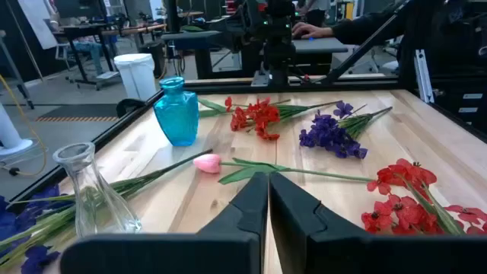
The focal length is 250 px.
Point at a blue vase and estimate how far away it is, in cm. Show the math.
Location: (176, 111)
Endpoints: (176, 77), (176, 145)
Size in the image = 145 - 77 = 68 px
Physical size: about 13.0 cm
Distance = focal length * physical size / size in the image = 250 * 13.0 / 68 = 47.8 cm
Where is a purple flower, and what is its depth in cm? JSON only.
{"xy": [39, 259], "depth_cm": 26.0}
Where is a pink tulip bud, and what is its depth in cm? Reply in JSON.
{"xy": [207, 162], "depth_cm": 38.8}
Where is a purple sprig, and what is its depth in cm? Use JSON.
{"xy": [327, 136], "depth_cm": 41.9}
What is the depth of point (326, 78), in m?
0.715
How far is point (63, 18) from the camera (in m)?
3.512
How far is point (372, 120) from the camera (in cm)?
52.9
